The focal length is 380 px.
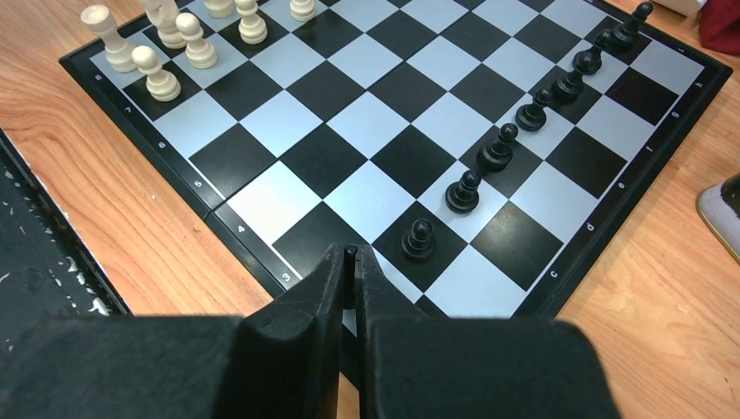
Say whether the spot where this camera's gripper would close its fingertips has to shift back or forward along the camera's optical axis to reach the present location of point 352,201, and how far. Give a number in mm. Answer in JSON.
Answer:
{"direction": "forward", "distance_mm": 29}

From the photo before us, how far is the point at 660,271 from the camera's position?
0.18m

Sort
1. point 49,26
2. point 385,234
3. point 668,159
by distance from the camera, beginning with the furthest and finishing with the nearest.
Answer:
1. point 49,26
2. point 668,159
3. point 385,234

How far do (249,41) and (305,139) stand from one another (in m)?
0.08

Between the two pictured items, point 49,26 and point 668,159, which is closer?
point 668,159

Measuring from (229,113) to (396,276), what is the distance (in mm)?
122

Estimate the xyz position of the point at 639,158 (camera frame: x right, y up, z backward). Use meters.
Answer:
(0.141, 0.025, -0.193)

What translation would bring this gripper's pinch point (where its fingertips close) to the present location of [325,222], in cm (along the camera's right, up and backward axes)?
(-1.3, 1.3, -2.5)

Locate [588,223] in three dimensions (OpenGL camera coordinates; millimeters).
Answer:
(105, -8, -177)

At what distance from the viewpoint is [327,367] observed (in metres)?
0.08

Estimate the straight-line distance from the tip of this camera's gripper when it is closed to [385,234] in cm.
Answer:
2.8

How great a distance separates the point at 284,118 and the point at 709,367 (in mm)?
232

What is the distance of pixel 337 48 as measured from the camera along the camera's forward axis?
0.726 feet

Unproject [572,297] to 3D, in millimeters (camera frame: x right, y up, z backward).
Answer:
(98, -43, -178)

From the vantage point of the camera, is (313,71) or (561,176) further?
(313,71)

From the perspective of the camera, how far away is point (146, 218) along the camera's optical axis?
0.622 feet

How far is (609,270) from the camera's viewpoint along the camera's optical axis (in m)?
0.18

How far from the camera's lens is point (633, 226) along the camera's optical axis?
0.641ft

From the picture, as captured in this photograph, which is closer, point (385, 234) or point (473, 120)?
point (385, 234)

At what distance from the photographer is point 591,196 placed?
183 mm

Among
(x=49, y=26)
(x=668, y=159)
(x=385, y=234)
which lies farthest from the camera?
(x=49, y=26)

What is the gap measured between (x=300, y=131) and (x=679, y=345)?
0.21 metres

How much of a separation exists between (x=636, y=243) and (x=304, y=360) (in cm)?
20.2

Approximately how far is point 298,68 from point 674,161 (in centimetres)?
22.2

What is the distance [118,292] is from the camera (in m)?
0.17

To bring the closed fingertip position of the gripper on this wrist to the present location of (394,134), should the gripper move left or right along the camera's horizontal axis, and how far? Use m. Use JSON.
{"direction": "right", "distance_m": 0.021}

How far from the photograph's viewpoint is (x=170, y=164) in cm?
18.5
